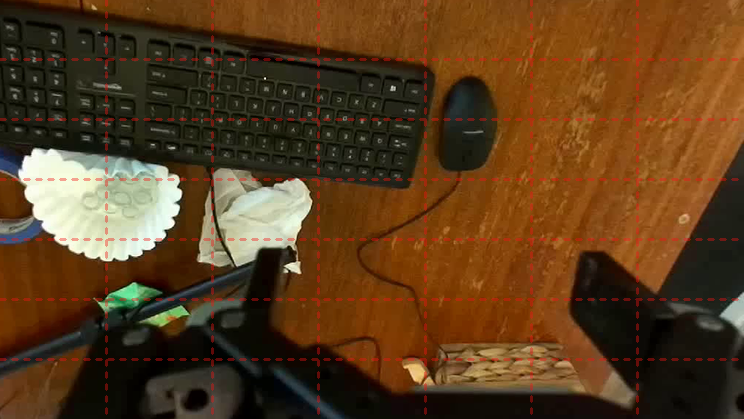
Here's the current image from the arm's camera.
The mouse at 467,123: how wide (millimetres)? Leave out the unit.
62

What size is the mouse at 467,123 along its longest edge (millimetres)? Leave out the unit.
106

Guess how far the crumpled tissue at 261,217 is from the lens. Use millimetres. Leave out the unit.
624

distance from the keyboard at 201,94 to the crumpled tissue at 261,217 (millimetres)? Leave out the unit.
158

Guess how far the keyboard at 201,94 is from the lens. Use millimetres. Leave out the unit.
544

